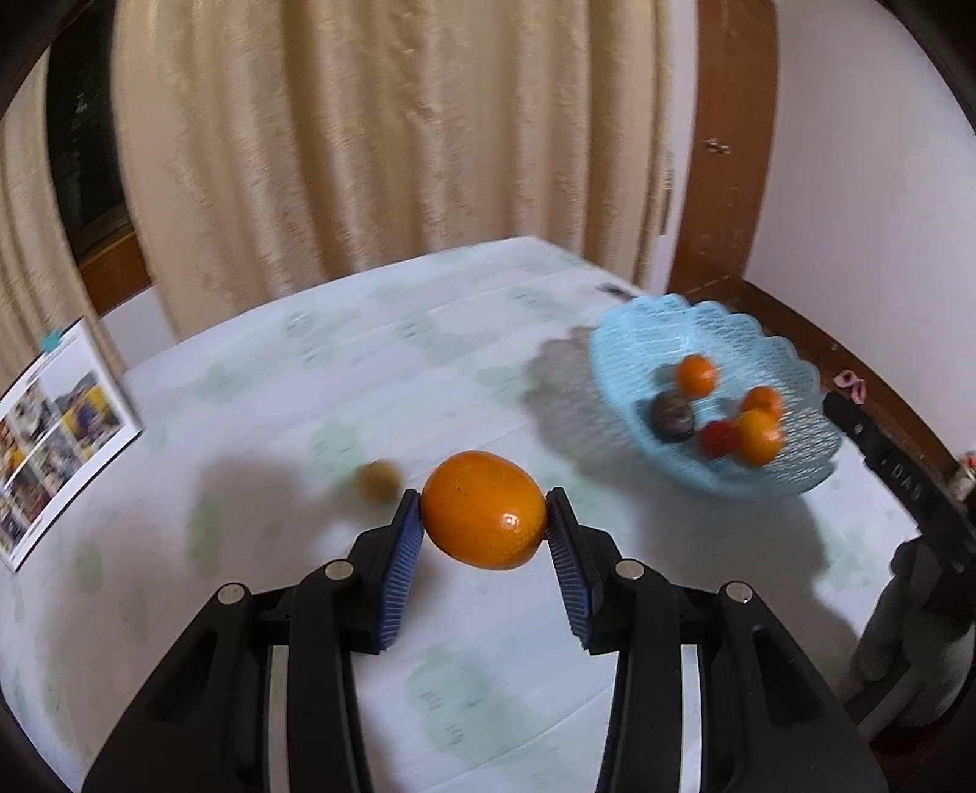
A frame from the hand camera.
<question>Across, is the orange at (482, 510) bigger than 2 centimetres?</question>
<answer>Yep</answer>
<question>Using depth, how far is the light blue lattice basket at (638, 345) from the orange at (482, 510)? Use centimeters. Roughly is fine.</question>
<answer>25</answer>
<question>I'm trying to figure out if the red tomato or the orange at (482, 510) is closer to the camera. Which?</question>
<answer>orange</answer>
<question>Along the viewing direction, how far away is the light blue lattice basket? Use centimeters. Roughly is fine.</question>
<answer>30</answer>
